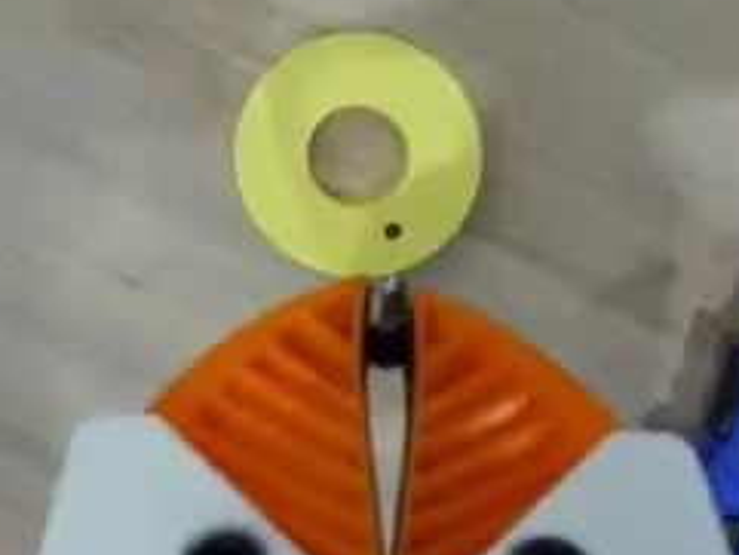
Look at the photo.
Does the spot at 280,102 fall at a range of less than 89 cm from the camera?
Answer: Yes.
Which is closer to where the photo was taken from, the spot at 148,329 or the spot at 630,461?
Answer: Closer: the spot at 630,461
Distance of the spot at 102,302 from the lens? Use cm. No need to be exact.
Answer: Around 43 cm.
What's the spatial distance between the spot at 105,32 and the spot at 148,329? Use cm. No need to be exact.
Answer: Estimated: 11 cm.
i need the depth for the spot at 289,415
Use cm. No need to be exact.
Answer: The spot at 289,415 sits about 17 cm away.
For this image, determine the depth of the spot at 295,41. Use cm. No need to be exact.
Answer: 41 cm.
